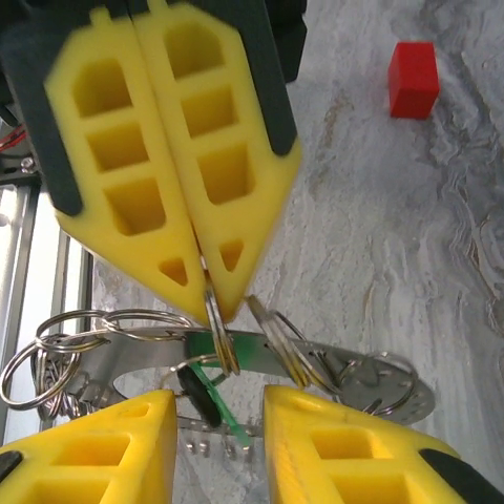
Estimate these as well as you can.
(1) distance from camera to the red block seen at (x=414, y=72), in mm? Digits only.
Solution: 321
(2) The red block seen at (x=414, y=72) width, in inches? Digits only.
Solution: 1.5
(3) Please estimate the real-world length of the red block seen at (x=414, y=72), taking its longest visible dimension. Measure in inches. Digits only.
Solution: 2.5
